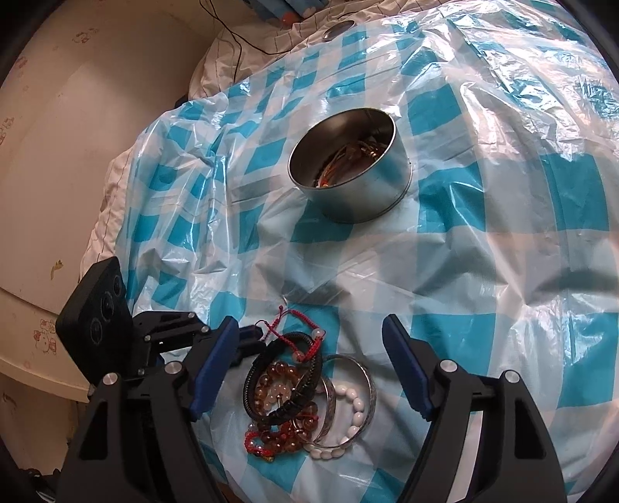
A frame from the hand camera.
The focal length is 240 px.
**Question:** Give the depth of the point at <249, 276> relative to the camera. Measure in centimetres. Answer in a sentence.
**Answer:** Seen from the camera, the point at <249, 276> lies at a depth of 25.0cm.

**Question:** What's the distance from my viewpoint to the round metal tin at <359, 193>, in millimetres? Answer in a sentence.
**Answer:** The camera sees the round metal tin at <359, 193> at a depth of 163mm.

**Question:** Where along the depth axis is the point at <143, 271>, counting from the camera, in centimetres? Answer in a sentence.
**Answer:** From the viewpoint of this photo, the point at <143, 271> is 34.2cm away.

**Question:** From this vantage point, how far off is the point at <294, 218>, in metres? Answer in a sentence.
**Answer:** The z-distance from the camera to the point at <294, 218> is 0.233m.

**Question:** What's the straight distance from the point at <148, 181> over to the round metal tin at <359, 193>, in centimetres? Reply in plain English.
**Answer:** Straight-line distance, the point at <148, 181> to the round metal tin at <359, 193>: 42.2cm.

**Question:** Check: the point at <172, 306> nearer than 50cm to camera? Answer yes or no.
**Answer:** yes

